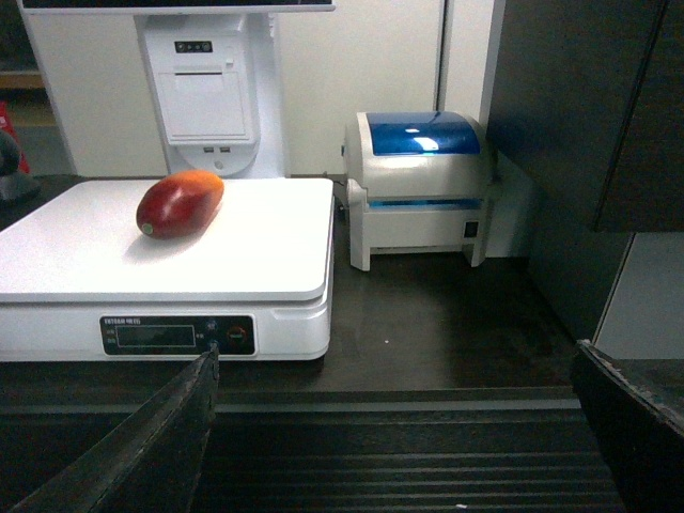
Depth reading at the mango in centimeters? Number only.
40.7

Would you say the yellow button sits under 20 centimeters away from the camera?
not visible

